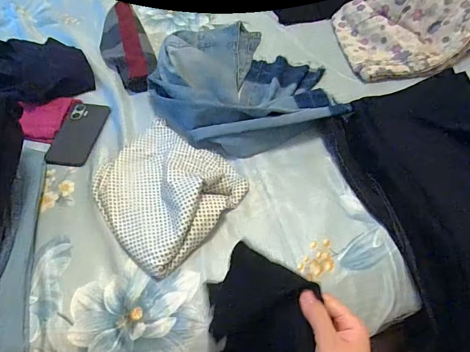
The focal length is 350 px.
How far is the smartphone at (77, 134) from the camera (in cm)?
71.3
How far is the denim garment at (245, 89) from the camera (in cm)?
73.9
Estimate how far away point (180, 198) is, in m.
0.58
